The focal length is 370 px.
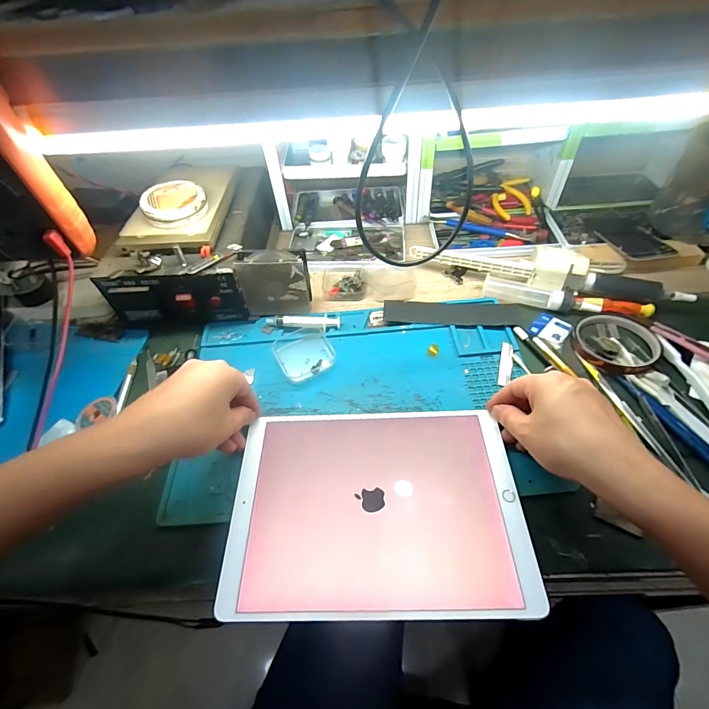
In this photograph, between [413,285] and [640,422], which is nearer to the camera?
[640,422]

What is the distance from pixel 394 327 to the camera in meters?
0.46

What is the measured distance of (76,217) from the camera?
34.0 centimetres

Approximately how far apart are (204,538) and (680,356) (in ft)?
1.67

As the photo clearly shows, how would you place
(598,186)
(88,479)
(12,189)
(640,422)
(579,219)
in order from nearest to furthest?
(88,479)
(12,189)
(640,422)
(579,219)
(598,186)

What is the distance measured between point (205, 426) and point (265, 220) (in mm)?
380

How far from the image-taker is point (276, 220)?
602 mm

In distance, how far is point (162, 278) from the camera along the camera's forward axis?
0.42 meters

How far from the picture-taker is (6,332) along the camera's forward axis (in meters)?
0.47

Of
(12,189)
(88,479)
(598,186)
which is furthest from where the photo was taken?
(598,186)

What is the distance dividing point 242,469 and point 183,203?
0.32 meters

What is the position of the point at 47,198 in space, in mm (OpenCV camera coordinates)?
(-260, -132, 312)

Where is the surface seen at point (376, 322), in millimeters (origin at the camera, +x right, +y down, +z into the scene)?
(27, -40, 464)

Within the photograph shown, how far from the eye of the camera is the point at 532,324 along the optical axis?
17.75 inches

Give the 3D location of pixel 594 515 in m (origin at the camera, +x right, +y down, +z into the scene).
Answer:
(0.205, 0.138, 0.313)

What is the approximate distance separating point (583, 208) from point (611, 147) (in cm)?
15.6

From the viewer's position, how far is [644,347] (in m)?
0.42

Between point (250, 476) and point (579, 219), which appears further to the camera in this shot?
point (579, 219)

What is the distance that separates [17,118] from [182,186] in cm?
18.0

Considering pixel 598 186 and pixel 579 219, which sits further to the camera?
pixel 598 186

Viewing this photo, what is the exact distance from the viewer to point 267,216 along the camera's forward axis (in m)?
0.56

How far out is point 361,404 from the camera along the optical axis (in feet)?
1.30

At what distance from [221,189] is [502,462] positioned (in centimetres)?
47.6
